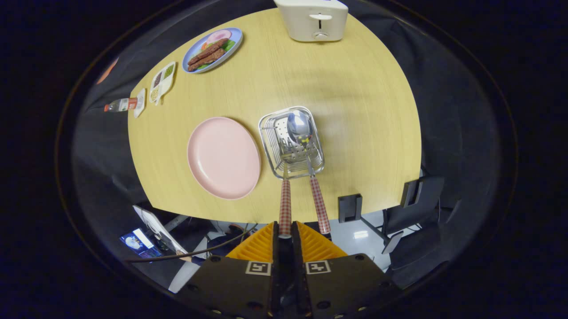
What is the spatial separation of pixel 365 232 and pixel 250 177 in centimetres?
149.3

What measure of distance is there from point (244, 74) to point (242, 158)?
22.3cm

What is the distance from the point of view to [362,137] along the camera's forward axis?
256 millimetres

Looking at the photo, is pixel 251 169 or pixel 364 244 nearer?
pixel 251 169

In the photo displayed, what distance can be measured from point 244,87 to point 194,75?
0.644ft

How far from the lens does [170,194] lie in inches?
16.22

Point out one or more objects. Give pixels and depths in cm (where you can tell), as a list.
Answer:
- worktop (355, 111): 24.3 cm
- pink plate (223, 157): 31.1 cm
- wire cutlery holder (270, 146)
- spoon (299, 126)
- fork (285, 201)
- toaster (317, 20)

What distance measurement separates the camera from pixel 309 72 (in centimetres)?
23.2

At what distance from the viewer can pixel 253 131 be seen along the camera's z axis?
28.9cm

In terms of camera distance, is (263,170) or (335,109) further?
(263,170)

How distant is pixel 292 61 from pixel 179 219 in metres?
1.589

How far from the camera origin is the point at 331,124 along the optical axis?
0.853 feet

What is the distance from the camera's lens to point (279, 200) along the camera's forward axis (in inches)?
12.93

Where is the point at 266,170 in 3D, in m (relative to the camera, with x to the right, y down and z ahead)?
(-0.047, 0.021, 0.310)

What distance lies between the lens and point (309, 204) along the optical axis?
32.0 cm

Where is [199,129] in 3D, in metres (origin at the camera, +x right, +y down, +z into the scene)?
(-0.207, -0.088, 0.281)

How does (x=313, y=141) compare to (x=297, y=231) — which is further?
(x=313, y=141)

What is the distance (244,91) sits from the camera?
264 mm
